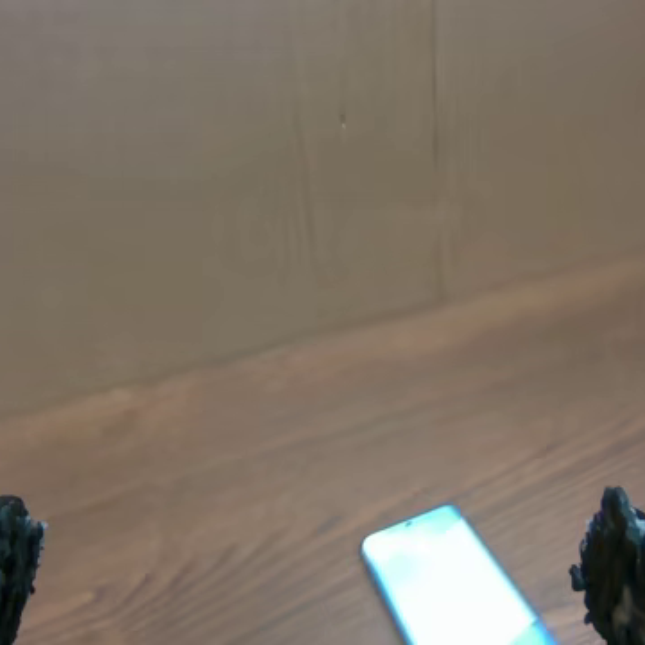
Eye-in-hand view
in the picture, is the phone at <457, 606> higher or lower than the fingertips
lower
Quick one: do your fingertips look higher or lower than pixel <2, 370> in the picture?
lower
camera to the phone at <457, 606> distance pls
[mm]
357 mm
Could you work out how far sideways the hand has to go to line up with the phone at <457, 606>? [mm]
86 mm to the right
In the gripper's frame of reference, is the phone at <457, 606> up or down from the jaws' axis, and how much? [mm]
242 mm down
